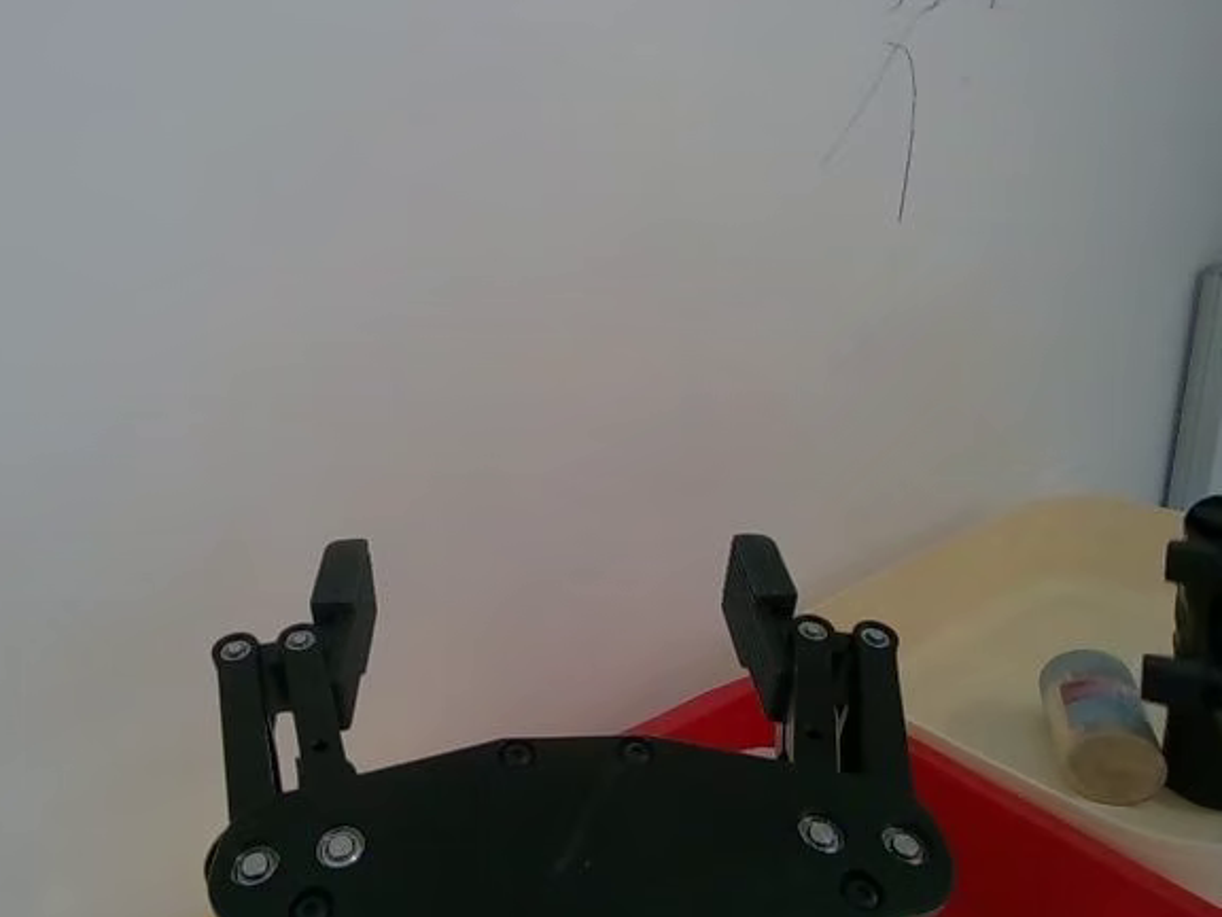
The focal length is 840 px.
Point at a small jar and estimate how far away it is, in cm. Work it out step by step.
Position in the image: (1104, 724)
Opposite edges: (1075, 651), (1127, 806)
Size in pixels = √((1127 − 1075)² + (806 − 651)²) = 163 px
Real size ≈ 9.4 cm
Distance = focal length × real size / size in pixels = 840 × 9.4 / 163 = 48.4 cm
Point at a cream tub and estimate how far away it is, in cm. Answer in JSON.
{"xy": [987, 610], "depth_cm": 65.0}
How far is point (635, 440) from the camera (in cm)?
47.1
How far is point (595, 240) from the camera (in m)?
0.429
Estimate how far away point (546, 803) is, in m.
0.114
